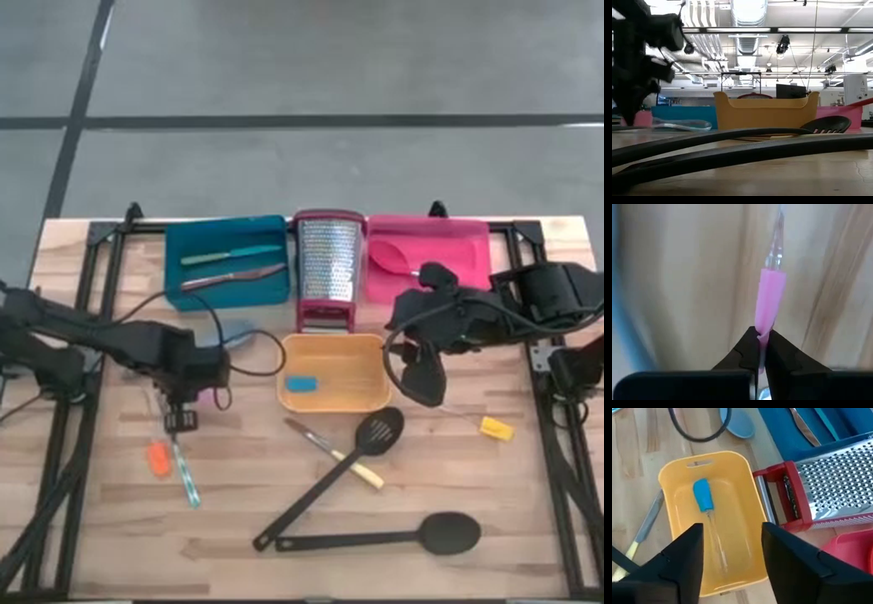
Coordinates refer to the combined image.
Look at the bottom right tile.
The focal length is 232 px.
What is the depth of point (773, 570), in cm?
8.9
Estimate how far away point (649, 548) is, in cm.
38.9
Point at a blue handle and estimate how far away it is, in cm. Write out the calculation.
Location: (704, 497)
Edge pixels: (698, 480), (707, 510)
Size in pixels = √((707 − 698)² + (510 − 480)²) = 31 px
Physical size ≈ 5.6 cm
Depth = focal length × physical size ÷ size in pixels = 232 × 5.6 ÷ 31 = 41.9 cm
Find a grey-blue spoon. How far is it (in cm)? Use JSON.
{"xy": [733, 417], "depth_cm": 47.9}
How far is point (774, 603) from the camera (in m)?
0.37
